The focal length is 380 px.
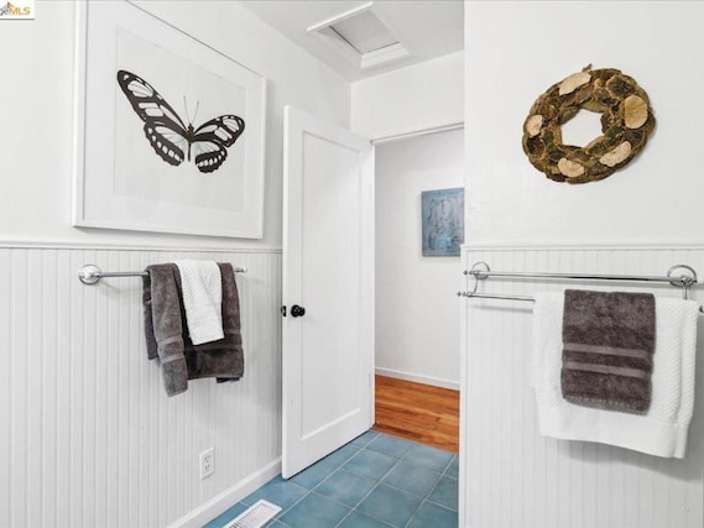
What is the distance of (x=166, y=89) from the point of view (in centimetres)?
152

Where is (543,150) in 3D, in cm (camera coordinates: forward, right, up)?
(139, 69, 41)

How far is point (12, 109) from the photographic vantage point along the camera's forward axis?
1.14 meters

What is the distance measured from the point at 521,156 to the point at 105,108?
153 cm

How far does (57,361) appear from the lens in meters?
1.23

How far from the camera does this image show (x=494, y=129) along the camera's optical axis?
1.50 meters

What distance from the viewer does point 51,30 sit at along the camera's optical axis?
121 cm

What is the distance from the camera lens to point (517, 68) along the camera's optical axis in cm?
145

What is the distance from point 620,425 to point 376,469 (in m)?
1.39

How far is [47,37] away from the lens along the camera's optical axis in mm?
1202

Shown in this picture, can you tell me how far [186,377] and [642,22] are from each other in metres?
1.98

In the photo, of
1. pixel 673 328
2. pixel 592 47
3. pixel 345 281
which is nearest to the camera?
pixel 673 328

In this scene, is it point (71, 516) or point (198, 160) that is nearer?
point (71, 516)

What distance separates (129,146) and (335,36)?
1.39 m

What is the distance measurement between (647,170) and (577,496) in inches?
44.7

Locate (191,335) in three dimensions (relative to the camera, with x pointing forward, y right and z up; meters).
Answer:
(1.46, -0.63, -0.28)

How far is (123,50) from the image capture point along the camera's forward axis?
1.38m

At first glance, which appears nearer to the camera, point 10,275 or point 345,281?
point 10,275

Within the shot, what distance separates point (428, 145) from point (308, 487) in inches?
117

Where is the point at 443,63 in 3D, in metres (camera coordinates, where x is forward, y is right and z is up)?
(2.35, 0.56, 1.24)

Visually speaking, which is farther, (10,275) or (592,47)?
(592,47)

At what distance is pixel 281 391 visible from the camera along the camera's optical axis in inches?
84.5

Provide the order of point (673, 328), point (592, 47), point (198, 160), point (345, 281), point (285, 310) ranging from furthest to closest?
point (345, 281)
point (285, 310)
point (198, 160)
point (592, 47)
point (673, 328)
